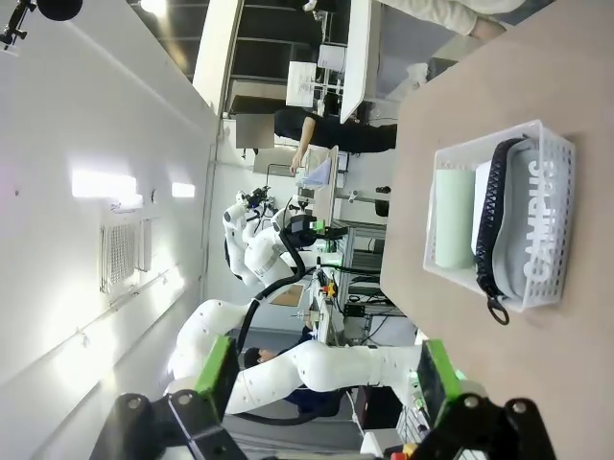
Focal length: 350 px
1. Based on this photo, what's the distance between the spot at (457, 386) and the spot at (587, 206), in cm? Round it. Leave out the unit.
28
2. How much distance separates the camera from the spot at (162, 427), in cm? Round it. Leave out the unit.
9
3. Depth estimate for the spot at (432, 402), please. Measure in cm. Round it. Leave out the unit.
10
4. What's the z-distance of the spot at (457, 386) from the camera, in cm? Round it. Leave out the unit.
10
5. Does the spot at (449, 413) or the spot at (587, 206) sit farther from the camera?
spot at (587, 206)
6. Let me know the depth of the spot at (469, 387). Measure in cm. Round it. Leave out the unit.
10
